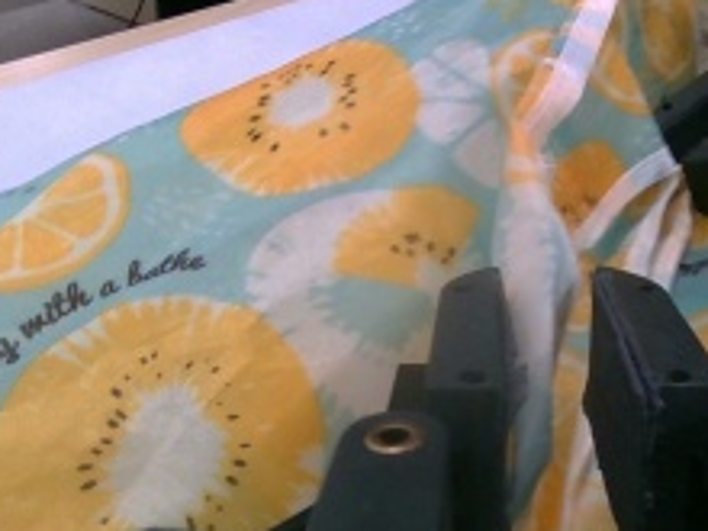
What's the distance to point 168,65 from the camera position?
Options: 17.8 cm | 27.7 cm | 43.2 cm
43.2 cm
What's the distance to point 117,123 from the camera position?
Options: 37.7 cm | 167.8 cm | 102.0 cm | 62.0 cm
37.7 cm
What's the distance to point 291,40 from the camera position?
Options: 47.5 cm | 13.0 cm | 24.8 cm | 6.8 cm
47.5 cm
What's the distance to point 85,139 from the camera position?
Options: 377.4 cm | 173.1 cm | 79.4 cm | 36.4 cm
36.4 cm
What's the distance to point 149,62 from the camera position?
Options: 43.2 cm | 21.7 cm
43.2 cm
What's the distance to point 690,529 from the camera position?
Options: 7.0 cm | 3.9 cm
7.0 cm
